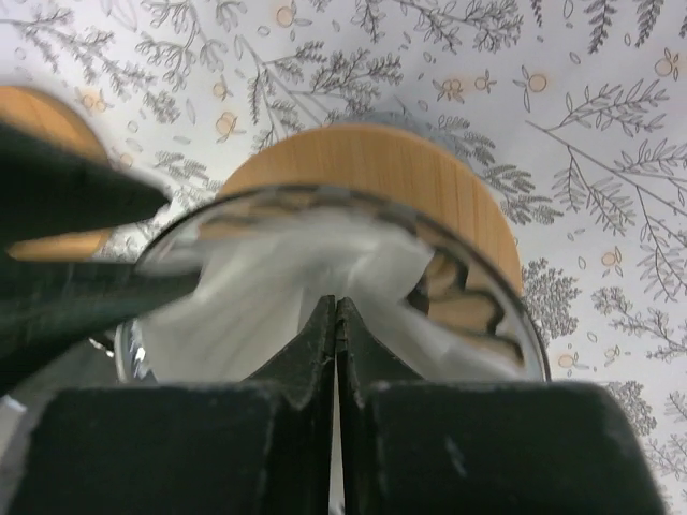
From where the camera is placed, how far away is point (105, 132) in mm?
264

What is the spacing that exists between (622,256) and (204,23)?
267 mm

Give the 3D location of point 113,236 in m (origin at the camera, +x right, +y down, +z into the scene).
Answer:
(-0.160, -0.016, 0.293)

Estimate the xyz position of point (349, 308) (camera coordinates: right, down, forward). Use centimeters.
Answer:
(0.2, 1.6, 13.3)

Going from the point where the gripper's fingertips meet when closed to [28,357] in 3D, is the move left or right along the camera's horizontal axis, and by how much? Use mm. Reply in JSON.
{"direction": "left", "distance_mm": 61}

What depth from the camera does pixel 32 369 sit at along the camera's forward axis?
0.283 ft

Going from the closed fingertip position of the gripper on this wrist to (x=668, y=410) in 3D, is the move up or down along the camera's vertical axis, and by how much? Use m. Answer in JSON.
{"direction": "down", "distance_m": 0.080}

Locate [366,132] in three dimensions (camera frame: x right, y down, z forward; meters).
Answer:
(0.008, -0.039, 0.130)

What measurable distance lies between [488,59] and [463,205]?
122 mm

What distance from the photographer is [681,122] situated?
0.206m

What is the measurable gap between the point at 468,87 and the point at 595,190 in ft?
0.290

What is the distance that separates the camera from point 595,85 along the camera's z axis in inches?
8.12

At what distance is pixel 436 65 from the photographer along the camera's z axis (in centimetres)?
21.6

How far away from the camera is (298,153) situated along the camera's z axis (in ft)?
0.451

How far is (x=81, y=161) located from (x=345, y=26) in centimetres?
17.8

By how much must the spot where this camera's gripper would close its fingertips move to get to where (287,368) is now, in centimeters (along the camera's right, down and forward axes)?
(-0.9, 0.5, -6.3)

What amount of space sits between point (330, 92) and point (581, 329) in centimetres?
20.7

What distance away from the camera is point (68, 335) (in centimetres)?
8.4

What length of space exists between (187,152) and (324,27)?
0.364ft

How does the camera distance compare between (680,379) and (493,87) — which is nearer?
(493,87)

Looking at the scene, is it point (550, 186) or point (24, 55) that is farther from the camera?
point (24, 55)

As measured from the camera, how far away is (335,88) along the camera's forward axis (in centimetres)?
23.0

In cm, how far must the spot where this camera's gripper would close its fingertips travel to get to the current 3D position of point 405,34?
15.1

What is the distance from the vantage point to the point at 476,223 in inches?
5.24

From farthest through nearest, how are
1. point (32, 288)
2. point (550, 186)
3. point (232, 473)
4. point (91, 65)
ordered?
1. point (91, 65)
2. point (550, 186)
3. point (32, 288)
4. point (232, 473)

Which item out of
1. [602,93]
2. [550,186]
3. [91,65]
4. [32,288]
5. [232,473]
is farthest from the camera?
[91,65]

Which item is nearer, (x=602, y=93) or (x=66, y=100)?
(x=602, y=93)
